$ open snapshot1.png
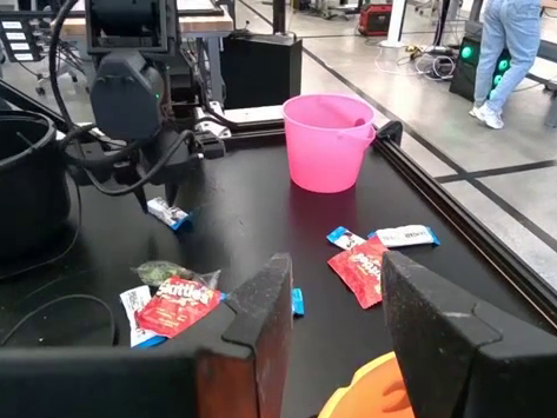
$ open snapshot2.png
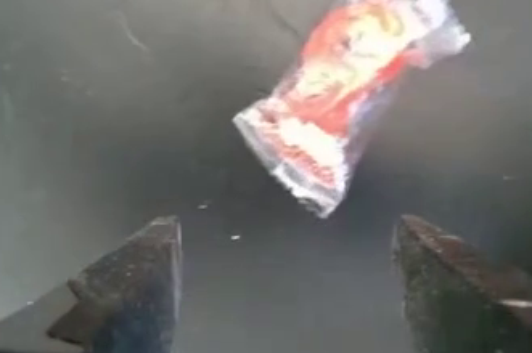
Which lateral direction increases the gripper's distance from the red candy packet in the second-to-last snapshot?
right
